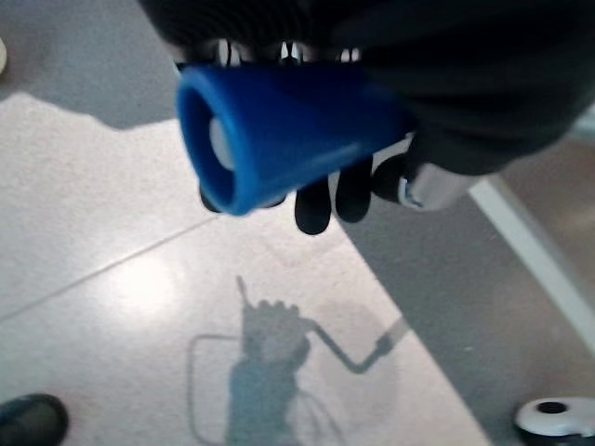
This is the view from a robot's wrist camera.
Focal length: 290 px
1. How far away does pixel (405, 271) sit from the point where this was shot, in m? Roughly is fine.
approximately 0.50 m
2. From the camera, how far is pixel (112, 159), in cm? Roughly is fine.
approximately 45 cm
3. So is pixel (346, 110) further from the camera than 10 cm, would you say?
no
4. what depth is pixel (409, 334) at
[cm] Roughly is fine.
approximately 46 cm
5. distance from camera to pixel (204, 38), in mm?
approximately 76 mm
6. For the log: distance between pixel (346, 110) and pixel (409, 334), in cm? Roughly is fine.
approximately 45 cm
